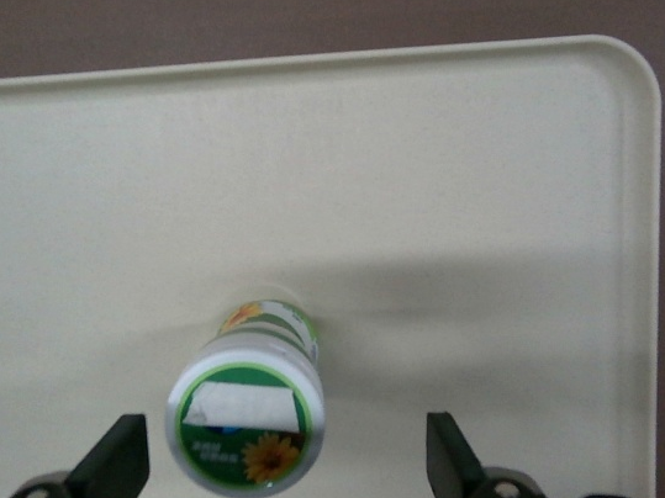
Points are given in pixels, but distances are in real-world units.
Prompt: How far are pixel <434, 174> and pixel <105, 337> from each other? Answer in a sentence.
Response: Taking depth into account, pixel <434, 174> and pixel <105, 337> are 18 centimetres apart.

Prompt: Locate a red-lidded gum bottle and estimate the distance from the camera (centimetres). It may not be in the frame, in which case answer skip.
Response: skip

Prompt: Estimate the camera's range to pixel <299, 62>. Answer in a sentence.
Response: From where the picture was taken, pixel <299, 62> is about 22 centimetres away.

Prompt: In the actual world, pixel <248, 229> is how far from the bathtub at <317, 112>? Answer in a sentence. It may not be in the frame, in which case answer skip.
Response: skip

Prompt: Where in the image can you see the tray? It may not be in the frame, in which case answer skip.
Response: <474, 202>

